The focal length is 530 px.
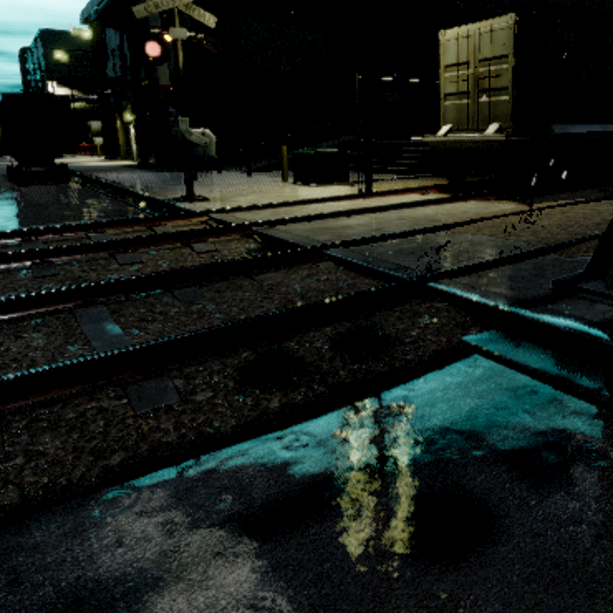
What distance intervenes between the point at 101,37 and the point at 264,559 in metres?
44.8

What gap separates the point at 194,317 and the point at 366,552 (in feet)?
10.8

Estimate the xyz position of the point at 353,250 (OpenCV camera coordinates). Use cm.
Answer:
(65, -76, 691)

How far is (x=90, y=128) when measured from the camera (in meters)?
62.8

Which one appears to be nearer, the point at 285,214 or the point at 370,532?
the point at 370,532

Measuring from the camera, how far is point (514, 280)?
525 centimetres

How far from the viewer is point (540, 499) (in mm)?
2608

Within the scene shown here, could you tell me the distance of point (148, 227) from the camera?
1038 centimetres

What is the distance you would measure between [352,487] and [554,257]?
4.51 metres

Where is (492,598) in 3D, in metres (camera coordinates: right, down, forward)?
(0.74, 1.13, 2.14)

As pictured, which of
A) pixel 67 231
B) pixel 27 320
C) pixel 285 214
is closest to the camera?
pixel 27 320

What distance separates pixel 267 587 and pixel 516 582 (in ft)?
3.29

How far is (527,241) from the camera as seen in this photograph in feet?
23.1

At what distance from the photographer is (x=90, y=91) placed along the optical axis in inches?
2796

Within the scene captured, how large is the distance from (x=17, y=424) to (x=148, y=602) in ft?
5.58

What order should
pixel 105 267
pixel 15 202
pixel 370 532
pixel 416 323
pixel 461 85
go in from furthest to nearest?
pixel 15 202
pixel 461 85
pixel 105 267
pixel 416 323
pixel 370 532

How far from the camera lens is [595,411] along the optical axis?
3288mm

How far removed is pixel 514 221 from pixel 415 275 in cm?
369

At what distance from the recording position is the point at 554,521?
247 cm

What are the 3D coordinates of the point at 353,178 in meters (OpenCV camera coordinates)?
(1.82, -4.83, 19.17)

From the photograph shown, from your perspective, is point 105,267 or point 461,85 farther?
point 461,85

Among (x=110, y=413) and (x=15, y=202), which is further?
(x=15, y=202)

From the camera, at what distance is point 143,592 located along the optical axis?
242 centimetres
